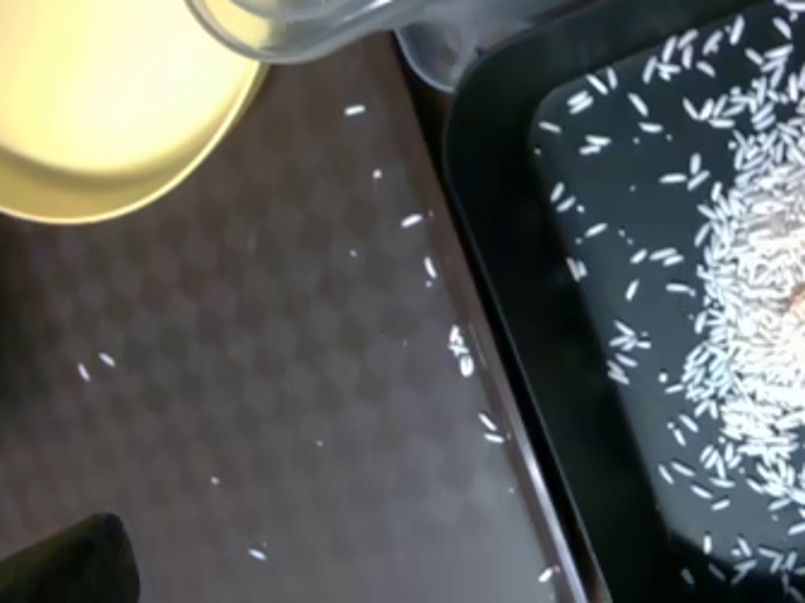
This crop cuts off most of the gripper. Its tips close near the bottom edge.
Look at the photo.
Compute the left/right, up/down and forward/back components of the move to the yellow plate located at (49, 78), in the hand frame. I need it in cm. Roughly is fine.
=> 16 centimetres to the left, 3 centimetres up, 20 centimetres forward
